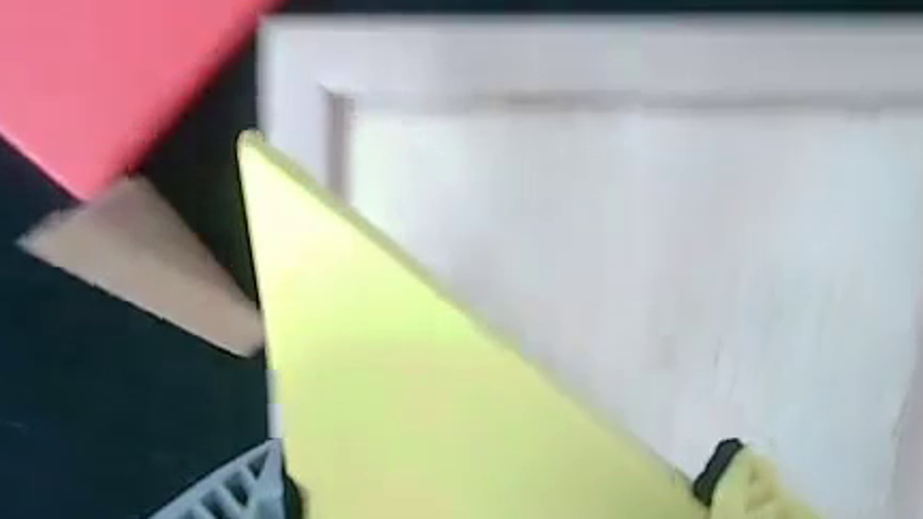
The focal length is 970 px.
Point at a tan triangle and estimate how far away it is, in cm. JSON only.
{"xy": [124, 240], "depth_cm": 13.7}
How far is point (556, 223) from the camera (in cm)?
15.9
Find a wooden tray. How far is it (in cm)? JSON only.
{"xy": [746, 227], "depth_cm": 15.9}
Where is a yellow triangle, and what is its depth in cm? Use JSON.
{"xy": [483, 517], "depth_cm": 11.6}
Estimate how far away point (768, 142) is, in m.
0.155
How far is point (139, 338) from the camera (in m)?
0.161
